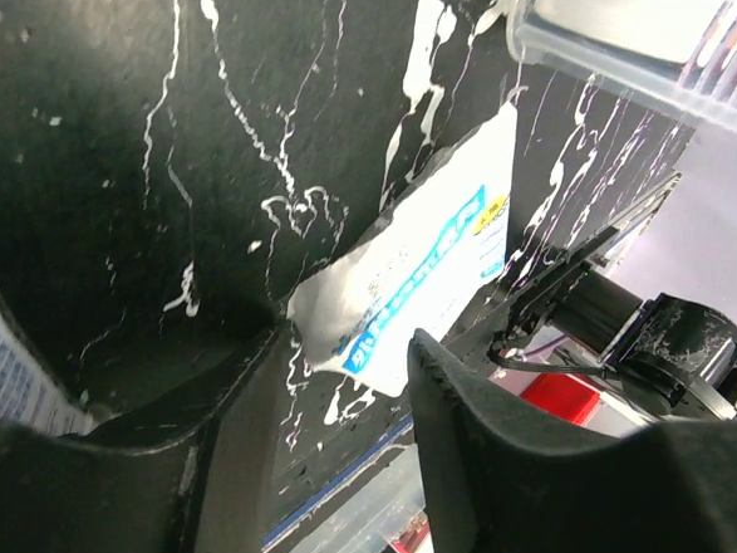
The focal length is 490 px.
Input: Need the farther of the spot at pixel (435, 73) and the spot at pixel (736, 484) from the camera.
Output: the spot at pixel (435, 73)
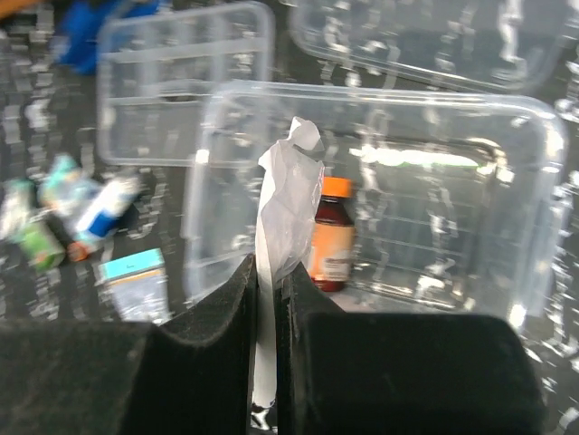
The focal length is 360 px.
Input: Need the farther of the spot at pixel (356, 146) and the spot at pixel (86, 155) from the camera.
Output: the spot at pixel (86, 155)
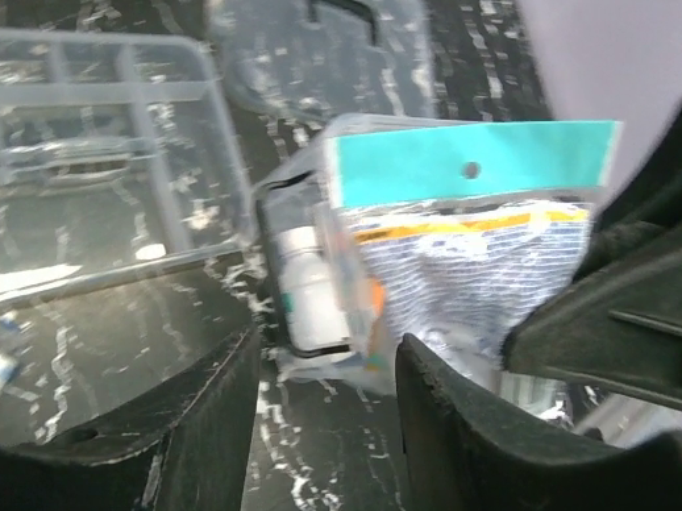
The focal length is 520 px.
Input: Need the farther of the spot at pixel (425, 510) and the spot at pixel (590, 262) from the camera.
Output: the spot at pixel (590, 262)
